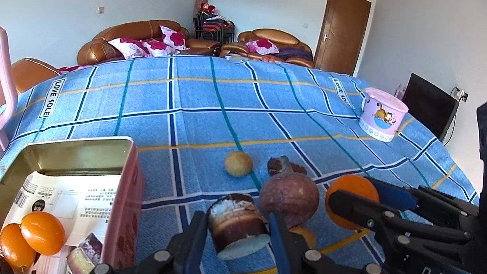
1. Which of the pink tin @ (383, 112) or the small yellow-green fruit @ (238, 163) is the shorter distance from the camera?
The small yellow-green fruit is closer to the camera.
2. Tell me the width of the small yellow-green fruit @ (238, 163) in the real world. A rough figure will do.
Just about 3 cm.
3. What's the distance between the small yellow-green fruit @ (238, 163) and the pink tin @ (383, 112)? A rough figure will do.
That's roughly 31 cm.
